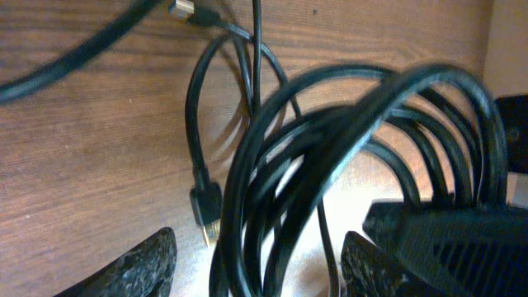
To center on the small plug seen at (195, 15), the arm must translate left.
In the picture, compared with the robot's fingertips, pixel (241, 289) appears lower.
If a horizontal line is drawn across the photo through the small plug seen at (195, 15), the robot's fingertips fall below it.
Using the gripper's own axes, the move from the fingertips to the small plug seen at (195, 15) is 4.6 cm left, 7.4 cm up and 12.9 cm forward.
